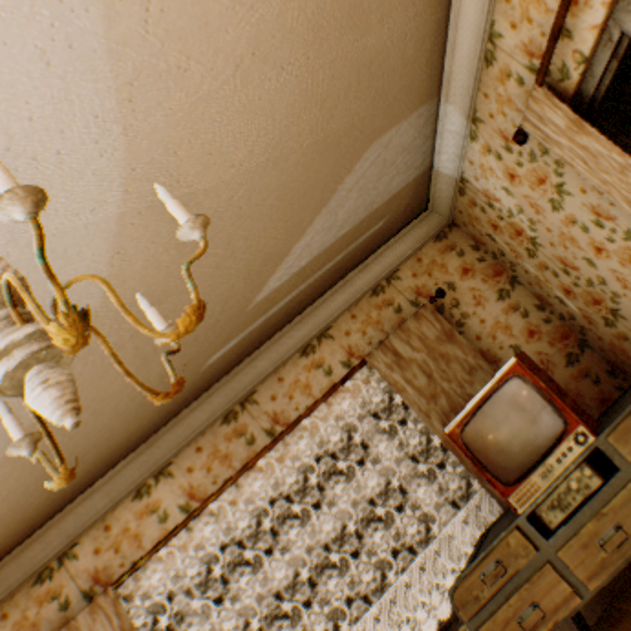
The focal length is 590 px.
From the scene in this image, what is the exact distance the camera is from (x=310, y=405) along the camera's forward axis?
507 cm

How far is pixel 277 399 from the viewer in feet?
16.8

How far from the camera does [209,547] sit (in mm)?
4913

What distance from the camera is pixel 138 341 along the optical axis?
3776 mm

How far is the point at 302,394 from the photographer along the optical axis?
16.7ft

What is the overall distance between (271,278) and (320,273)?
0.65 metres

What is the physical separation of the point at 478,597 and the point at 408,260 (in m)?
2.76

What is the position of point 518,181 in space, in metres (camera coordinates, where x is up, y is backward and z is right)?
(0.97, -4.00, 1.48)

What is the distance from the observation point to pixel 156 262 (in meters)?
3.26

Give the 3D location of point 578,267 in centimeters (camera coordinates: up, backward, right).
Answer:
(36, -413, 198)

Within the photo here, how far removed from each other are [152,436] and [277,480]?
3.38ft

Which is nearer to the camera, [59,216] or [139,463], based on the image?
[59,216]

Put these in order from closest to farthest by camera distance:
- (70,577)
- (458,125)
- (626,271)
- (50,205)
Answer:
(50,205)
(626,271)
(458,125)
(70,577)

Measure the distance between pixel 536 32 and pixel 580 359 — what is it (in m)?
3.00

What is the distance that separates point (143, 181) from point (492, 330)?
338 centimetres

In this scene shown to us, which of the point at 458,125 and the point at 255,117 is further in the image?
the point at 458,125

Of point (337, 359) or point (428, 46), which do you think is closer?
point (428, 46)

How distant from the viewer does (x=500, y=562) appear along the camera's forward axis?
3600 mm

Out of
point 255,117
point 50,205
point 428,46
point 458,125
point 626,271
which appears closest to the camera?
point 50,205

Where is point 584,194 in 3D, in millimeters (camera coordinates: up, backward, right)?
(773, -3476, 1731)

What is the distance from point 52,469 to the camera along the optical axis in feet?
5.13

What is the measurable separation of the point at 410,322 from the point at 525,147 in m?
1.92

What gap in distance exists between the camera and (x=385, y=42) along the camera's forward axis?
3.00m
